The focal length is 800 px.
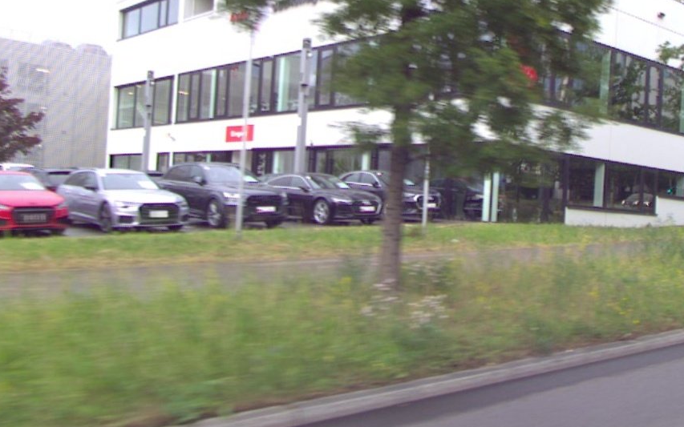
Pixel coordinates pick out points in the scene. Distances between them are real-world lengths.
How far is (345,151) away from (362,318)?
1.70m

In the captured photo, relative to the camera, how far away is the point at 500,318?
25.0ft

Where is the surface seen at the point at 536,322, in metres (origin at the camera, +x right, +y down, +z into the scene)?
(1.89, 1.02, 7.67)

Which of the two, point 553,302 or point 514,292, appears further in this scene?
point 514,292

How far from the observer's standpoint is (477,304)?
8562mm

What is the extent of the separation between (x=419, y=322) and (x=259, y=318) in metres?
1.67

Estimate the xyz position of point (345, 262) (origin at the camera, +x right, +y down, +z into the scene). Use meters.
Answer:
(0.05, 0.55, 9.30)

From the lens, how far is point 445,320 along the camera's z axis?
7.84 metres

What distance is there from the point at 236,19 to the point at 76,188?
13.3 meters

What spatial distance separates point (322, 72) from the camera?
395 inches

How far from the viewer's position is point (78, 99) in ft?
196

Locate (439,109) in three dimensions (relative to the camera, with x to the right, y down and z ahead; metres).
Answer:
(0.87, -0.90, 7.08)

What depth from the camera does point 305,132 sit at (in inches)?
1073

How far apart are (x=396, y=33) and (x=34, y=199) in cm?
1169

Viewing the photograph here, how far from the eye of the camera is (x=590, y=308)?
25.5 ft

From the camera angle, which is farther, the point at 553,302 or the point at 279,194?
the point at 279,194

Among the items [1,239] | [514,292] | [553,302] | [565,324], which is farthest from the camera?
[1,239]

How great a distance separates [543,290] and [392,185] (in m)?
2.54

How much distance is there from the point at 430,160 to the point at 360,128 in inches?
29.6

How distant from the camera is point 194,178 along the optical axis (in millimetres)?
21534

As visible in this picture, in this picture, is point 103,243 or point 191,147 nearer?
point 103,243

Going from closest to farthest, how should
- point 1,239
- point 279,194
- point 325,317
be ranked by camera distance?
point 325,317, point 1,239, point 279,194

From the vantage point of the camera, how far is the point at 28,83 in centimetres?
5740
